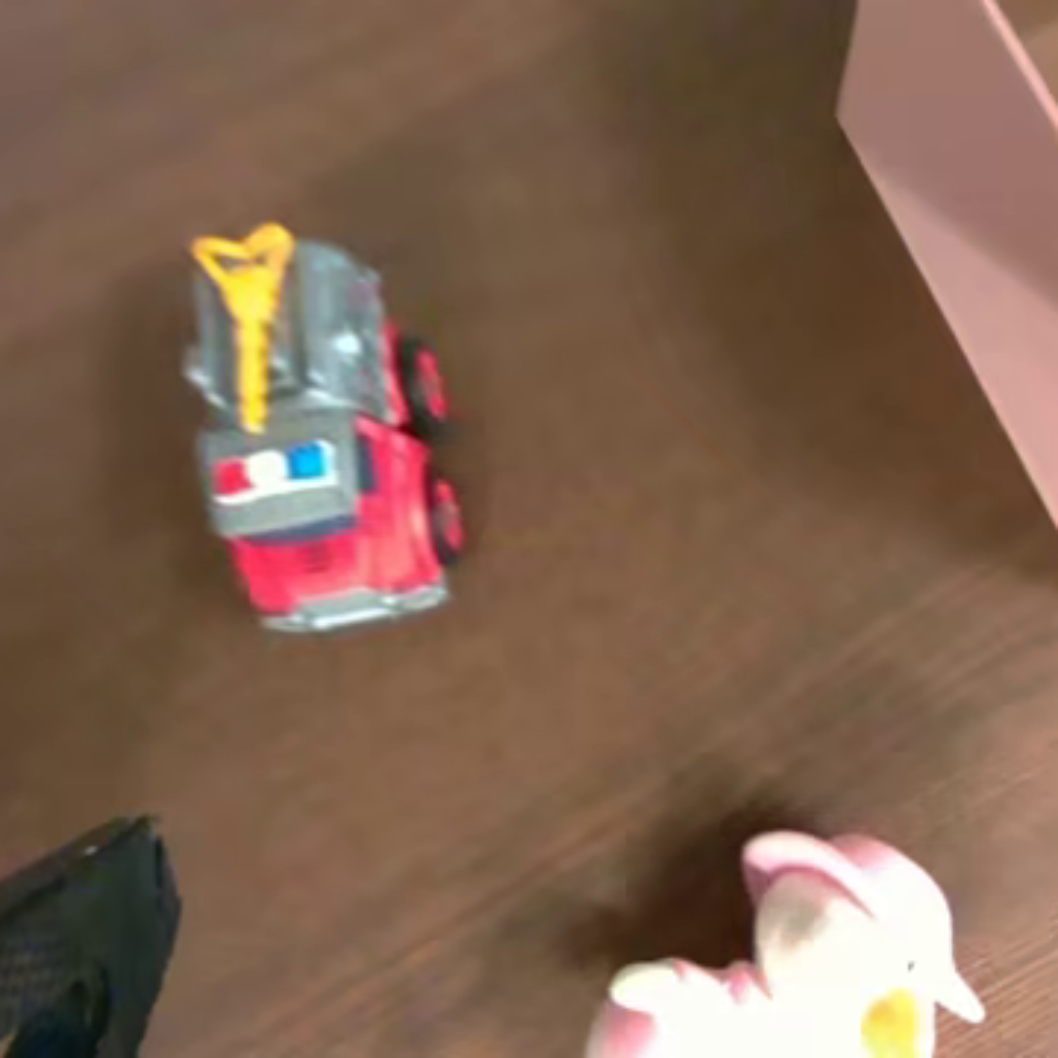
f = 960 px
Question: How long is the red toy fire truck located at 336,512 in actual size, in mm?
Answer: Around 108 mm, longest side.

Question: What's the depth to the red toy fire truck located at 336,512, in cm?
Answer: Estimated at 24.6 cm.

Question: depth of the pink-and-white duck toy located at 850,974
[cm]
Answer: About 22.8 cm.

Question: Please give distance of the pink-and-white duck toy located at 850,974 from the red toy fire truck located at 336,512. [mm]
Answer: Roughly 171 mm in a straight line.

